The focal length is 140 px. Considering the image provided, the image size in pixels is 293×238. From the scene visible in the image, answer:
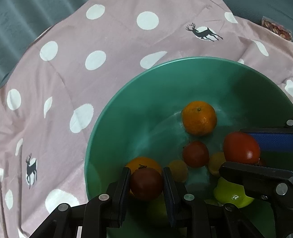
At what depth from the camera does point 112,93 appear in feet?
0.894

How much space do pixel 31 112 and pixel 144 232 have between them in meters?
0.487

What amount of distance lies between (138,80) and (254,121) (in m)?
0.151

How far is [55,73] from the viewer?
35.2 centimetres

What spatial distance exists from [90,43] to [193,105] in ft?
1.240

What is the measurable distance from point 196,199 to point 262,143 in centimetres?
6.5

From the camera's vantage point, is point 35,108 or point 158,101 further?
point 35,108

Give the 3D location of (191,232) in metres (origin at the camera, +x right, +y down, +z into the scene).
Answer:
(0.022, 0.054, 0.047)

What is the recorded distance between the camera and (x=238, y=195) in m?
0.091

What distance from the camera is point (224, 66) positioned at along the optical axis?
0.131m

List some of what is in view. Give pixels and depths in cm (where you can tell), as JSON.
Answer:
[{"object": "green bowl", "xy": [125, 125], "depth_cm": 16.0}, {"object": "dark red fruit", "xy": [147, 184], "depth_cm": 9.7}, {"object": "orange", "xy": [143, 162], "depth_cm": 13.5}, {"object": "green fruit", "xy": [231, 194], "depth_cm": 9.4}, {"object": "red tomato", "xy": [240, 148], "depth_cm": 7.6}, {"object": "small packet", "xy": [277, 28]}]

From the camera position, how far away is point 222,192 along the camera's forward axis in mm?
101

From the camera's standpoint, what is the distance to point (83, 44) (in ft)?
1.170

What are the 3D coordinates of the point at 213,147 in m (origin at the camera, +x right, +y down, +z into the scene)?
(0.083, 0.033, 0.153)

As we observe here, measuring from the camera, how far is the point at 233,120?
0.159 meters

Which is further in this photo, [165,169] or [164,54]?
[164,54]

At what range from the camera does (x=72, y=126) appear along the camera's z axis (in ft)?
0.855

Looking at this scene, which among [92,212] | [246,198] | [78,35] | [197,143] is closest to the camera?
[92,212]
